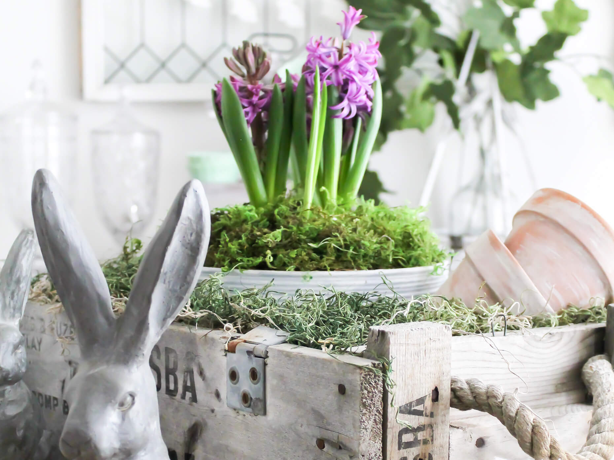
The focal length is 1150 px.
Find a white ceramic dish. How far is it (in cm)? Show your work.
Position in the image: (335, 279)
Edges: (199, 277), (445, 279)
Apparent span = √((445 - 199)² + (279 - 277)²) = 246 px
Physical span ≈ 23.8 cm
Distance from the camera = focal length · physical span / apparent span = 1150 · 23.8 / 246 = 111.3 cm
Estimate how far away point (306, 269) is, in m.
1.114
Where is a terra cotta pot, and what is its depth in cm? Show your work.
Position in the image: (493, 277)
Edges: (461, 264), (549, 307)
Apparent span = √((549 - 461)² + (307 - 264)²) = 98 px
Physical span ≈ 9.5 cm
Distance from the camera = focal length · physical span / apparent span = 1150 · 9.5 / 98 = 111.5 cm
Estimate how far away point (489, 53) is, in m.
1.738
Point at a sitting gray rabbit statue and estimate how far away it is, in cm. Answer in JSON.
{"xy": [0, 399], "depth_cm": 106.3}
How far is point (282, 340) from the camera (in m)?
0.993
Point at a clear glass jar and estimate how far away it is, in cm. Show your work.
Position in the image: (37, 147)
Edges: (27, 227), (39, 64)
Apparent span = √((39 - 27)² + (227 - 64)²) = 163 px
Physical span ≈ 23.4 cm
Distance from the camera = focal length · physical span / apparent span = 1150 · 23.4 / 163 = 165.1 cm
